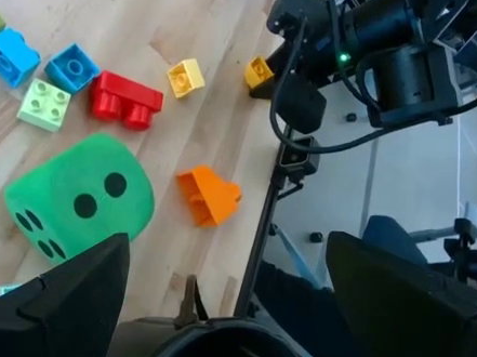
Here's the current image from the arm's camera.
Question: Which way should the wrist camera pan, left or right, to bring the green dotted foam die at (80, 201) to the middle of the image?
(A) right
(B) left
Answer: B

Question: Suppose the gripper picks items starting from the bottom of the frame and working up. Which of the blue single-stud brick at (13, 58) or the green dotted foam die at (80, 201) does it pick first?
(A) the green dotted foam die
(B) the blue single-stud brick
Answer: A

